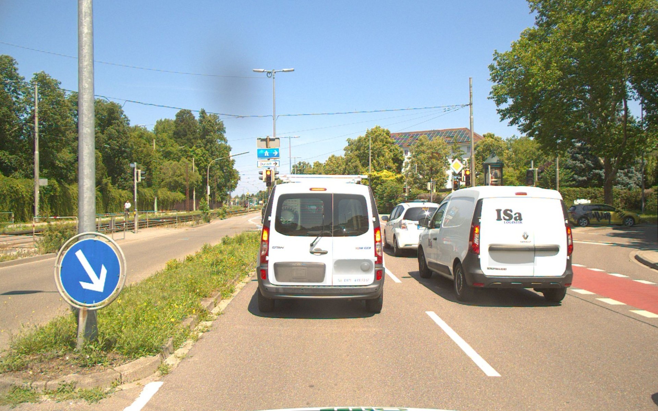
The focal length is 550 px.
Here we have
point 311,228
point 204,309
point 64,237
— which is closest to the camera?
point 204,309

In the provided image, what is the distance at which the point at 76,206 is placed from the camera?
51980 millimetres

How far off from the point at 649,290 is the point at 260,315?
7099 mm

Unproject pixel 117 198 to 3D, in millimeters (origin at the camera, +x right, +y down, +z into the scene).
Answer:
(-24769, -374, 63118)

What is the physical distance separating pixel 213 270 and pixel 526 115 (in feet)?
131

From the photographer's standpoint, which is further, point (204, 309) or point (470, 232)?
point (470, 232)

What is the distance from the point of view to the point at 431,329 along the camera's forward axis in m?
6.75

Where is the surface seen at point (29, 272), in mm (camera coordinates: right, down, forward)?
(-7012, 1554, 12749)

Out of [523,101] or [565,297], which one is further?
[523,101]

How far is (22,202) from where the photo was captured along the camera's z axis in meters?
41.7

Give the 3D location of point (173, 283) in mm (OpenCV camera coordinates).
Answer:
(-2613, 1261, 8999)

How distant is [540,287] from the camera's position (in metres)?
8.89

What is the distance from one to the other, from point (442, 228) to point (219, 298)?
14.1 ft

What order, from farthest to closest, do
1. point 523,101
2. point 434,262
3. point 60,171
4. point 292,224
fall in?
point 60,171 → point 523,101 → point 434,262 → point 292,224

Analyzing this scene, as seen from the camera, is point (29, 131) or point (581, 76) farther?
point (29, 131)

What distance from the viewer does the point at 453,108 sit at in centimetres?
4407

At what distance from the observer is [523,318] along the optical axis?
7.43m

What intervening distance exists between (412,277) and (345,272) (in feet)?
15.0

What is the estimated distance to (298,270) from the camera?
7.20m

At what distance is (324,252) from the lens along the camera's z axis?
7262 millimetres

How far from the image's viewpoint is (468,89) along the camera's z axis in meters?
44.1

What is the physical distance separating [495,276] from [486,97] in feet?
125

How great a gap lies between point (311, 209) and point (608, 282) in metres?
6.25
